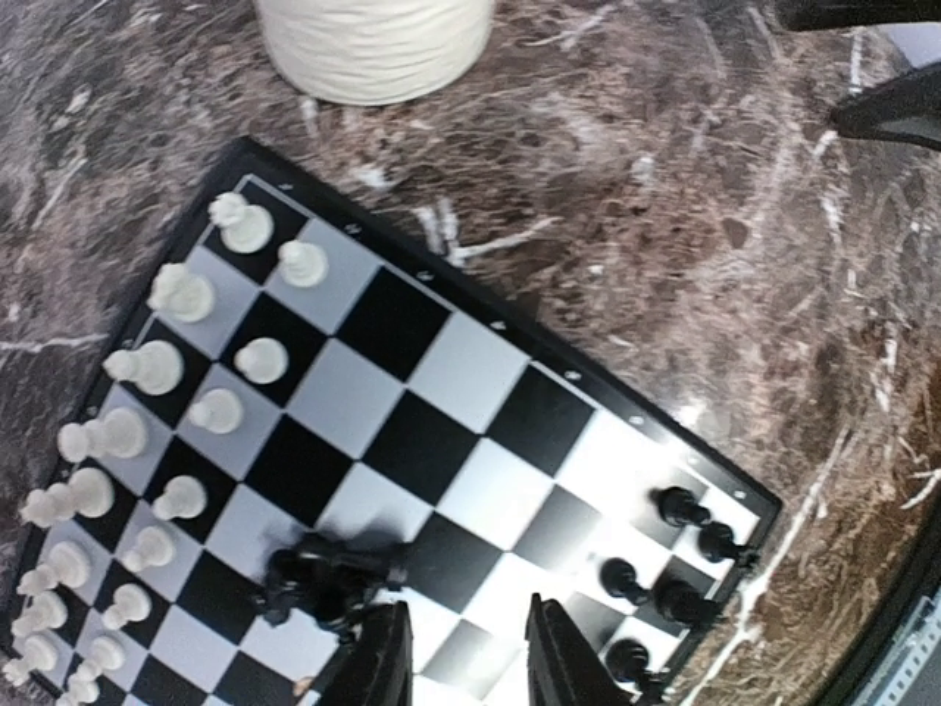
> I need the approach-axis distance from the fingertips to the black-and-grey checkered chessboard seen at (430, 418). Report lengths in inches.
3.5
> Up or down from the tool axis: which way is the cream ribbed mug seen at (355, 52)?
up
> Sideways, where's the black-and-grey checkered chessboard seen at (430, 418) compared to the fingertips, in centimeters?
left 1.3
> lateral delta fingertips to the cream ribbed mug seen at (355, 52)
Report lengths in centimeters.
left 4.0
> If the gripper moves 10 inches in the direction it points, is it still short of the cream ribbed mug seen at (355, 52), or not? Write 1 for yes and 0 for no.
0
